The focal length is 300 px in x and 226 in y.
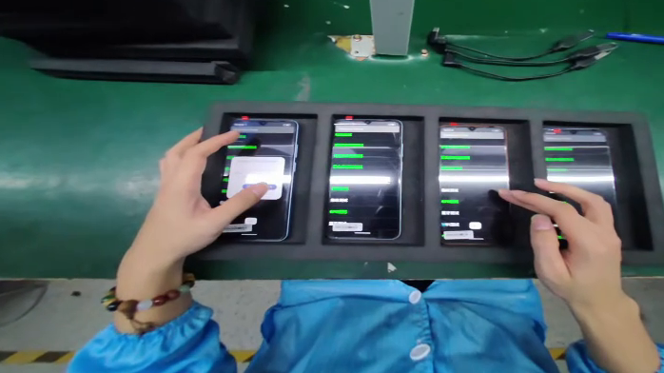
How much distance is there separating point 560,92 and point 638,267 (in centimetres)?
28.0

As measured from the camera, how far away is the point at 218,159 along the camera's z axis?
349 mm

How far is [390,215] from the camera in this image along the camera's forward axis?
1.025 ft

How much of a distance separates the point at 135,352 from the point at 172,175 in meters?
0.196

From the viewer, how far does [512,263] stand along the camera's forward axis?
0.295 meters

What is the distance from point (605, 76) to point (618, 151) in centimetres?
13.5

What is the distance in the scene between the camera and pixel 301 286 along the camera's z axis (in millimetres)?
528

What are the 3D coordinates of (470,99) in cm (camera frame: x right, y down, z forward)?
(16.8, -14.1, 32.3)

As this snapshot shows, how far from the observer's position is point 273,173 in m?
0.341

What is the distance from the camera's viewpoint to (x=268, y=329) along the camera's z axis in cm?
52.8

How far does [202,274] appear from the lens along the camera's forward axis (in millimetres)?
370

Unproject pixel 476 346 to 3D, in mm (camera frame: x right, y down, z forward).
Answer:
(139, 202, 287)

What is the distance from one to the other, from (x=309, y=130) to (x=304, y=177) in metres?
0.071

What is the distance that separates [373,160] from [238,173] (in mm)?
149

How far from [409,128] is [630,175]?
0.848 feet

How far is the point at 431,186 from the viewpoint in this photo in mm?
297

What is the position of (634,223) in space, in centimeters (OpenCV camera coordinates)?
(32.7, 5.6, 27.0)

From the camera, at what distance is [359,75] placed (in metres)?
0.348
